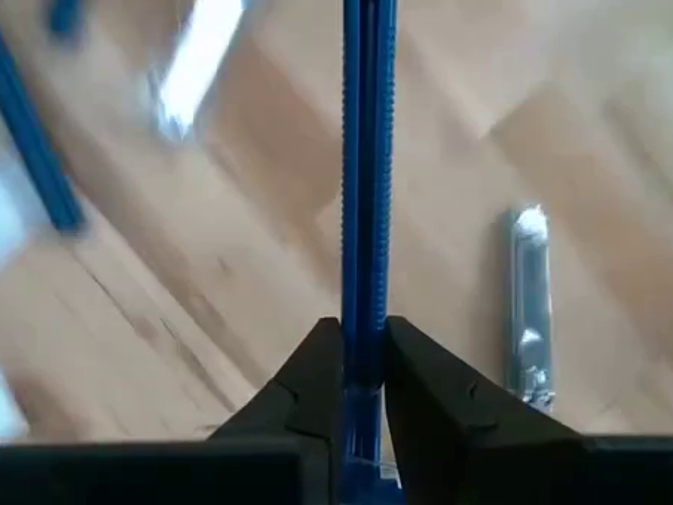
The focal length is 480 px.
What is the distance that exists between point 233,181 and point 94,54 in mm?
66

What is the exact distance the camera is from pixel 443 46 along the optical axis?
0.184 m

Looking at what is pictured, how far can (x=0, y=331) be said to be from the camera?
0.165 meters

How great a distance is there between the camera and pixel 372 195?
0.304 feet

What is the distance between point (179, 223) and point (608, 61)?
0.177 meters

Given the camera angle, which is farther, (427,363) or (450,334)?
(450,334)

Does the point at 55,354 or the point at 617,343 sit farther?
the point at 617,343

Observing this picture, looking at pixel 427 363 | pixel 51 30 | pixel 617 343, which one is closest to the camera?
pixel 427 363

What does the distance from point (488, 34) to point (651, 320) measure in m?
0.131

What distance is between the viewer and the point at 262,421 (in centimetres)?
6.1

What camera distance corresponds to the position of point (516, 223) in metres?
0.185

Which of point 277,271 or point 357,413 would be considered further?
point 277,271

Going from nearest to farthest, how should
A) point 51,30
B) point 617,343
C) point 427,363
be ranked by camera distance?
point 427,363 < point 51,30 < point 617,343

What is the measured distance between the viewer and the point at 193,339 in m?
0.175

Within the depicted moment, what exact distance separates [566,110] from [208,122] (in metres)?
0.138

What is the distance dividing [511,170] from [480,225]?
0.025 metres

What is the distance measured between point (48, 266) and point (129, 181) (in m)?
0.042

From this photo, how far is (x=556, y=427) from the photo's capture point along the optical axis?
6.1cm

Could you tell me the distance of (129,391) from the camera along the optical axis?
0.172 metres

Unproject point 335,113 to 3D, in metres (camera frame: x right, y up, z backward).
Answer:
(-0.001, 0.051, -0.179)

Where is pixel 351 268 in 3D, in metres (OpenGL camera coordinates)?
(0.003, -0.003, -0.095)

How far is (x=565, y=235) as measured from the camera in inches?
7.58

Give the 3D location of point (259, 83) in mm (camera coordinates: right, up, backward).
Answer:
(-28, 61, -175)
